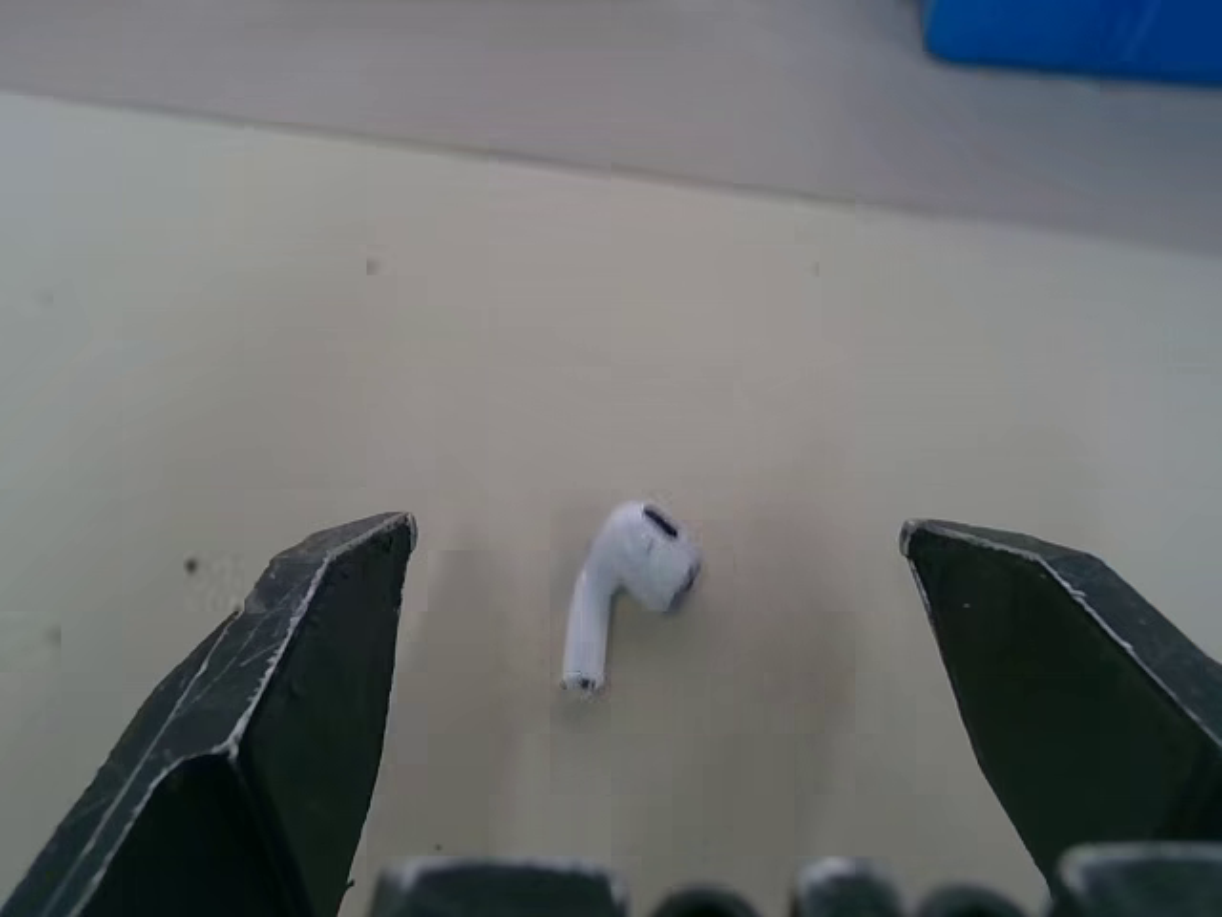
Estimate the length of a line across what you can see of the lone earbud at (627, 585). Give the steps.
True size ≈ 3.1 cm
Edge pixels: (562, 683), (671, 520)
Size in the image = √((671 − 562)² + (683 − 520)²) = 196 px
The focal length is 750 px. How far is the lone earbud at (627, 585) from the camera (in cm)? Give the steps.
Distance from the camera = focal length × true size / size in the image = 750 × 3.1 / 196 = 11.9 cm
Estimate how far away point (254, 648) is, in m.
0.064
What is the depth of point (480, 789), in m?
0.098
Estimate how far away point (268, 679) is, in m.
0.062
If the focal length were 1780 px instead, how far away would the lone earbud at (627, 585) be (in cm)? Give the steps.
Distance from the camera = focal length × true size / size in the image = 1780 × 3.1 / 196 = 28.2 cm
